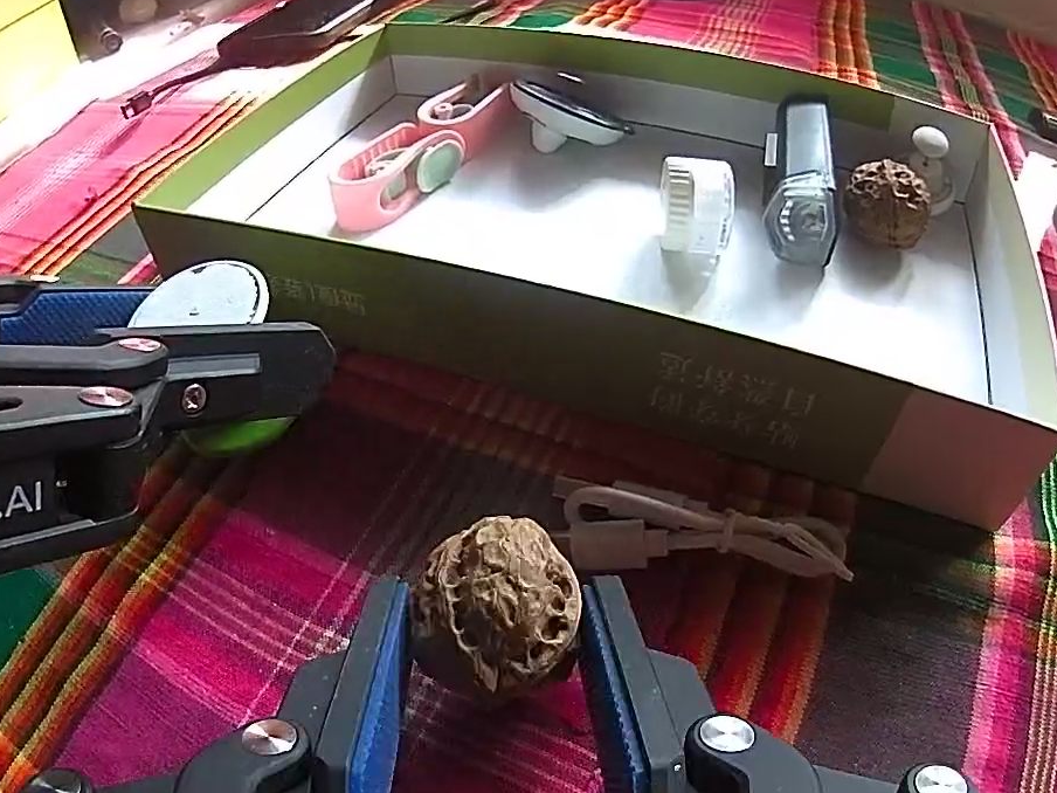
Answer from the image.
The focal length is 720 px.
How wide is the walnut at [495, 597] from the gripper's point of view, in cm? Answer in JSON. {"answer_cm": 2.6}
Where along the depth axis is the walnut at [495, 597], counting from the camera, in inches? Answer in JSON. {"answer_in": 4.1}
